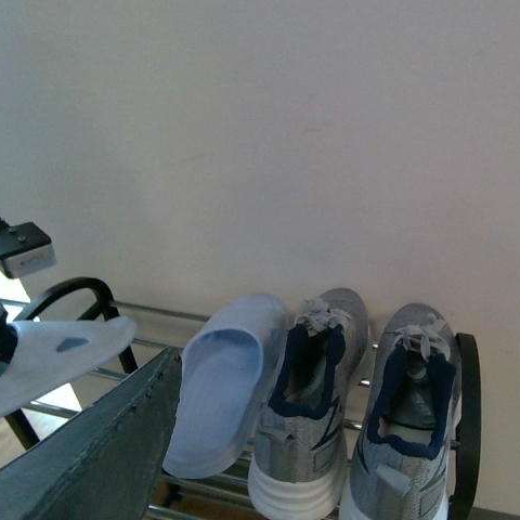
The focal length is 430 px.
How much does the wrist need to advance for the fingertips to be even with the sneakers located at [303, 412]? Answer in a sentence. In the pointing direction, the distance still to close between the jaws and the sneakers located at [303, 412] is 15.5cm.
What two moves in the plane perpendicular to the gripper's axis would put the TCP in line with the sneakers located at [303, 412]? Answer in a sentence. To center the sneakers located at [303, 412] on the tool axis, the gripper moves 2.5cm left and 19.5cm down.
